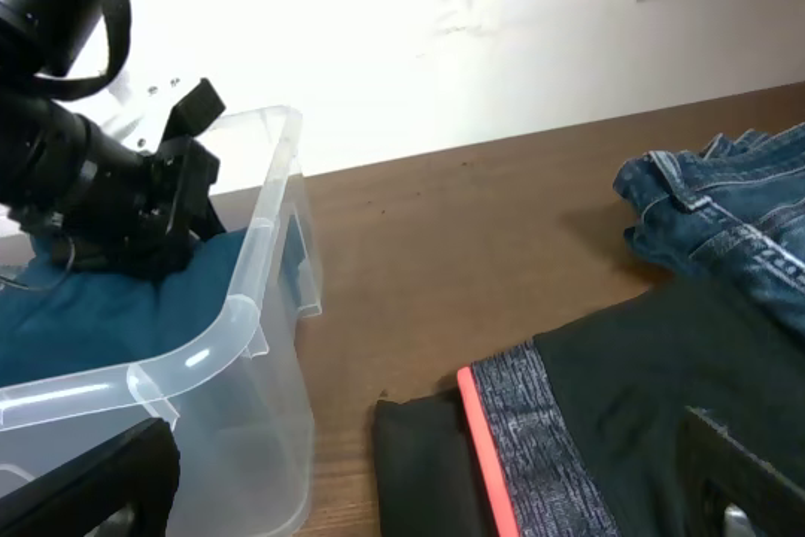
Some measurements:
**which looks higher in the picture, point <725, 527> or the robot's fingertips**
In the picture, the robot's fingertips appear higher than point <725, 527>.

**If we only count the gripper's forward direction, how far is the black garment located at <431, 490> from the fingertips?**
Something like 9.5 cm.

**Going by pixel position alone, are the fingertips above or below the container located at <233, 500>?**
In the picture, the fingertips are above the container located at <233, 500>.

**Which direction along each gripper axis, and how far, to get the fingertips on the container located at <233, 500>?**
About 7.5 cm left, 10.7 cm down and 7.5 cm forward.

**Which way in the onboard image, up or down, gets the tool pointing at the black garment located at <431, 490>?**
Direction: down.

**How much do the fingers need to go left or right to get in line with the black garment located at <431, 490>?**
Should be 1.2 cm right.

